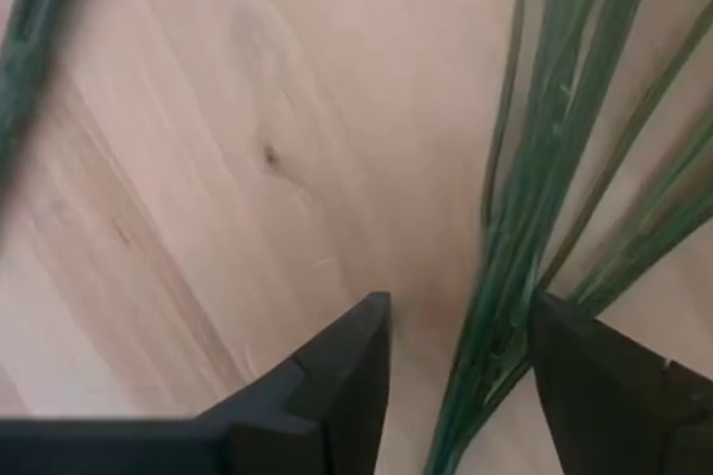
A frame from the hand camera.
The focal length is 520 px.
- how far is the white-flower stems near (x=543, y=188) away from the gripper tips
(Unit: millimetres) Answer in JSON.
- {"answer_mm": 32}
